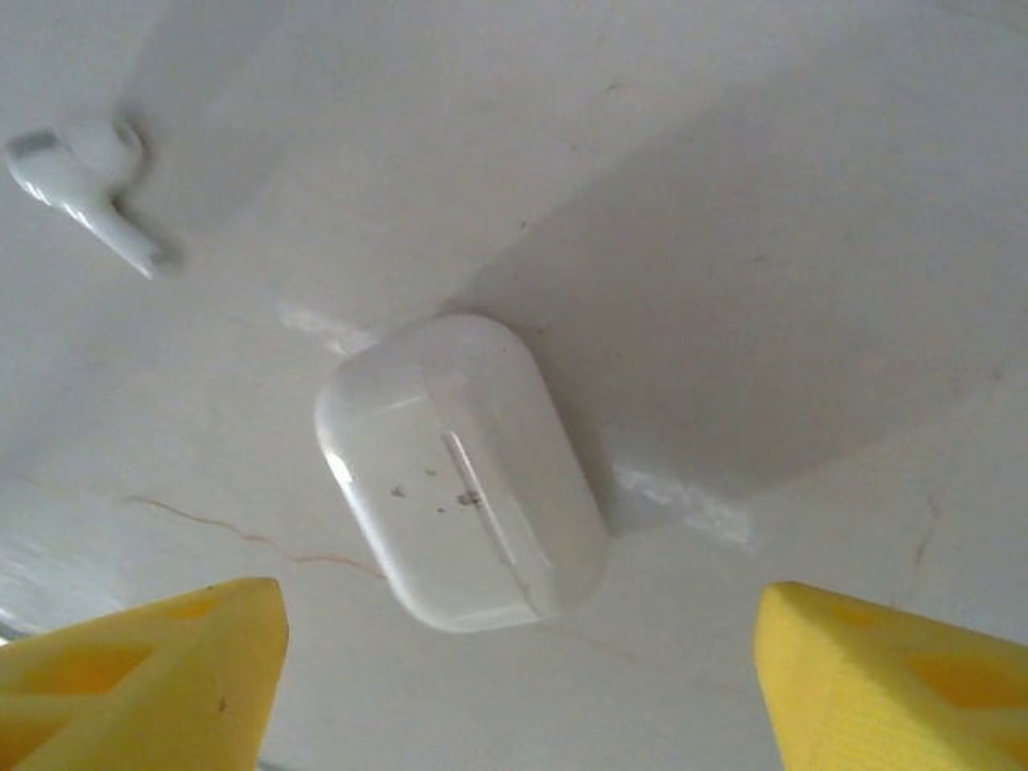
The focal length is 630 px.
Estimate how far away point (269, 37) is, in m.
0.113
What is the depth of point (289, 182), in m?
0.120
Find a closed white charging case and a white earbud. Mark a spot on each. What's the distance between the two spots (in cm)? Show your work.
Closed white charging case: pixel (463, 474), depth ≈ 11.1 cm
White earbud: pixel (81, 185), depth ≈ 11.9 cm
Offset in the image plane ≈ 9.1 cm
Depth offset = 11.9 − 11.1 = 0.8 cm
Distance = √(offset in the image plane² + depth offset²) = √(9.1² + 0.8²) = 9.1 cm
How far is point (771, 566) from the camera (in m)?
0.121
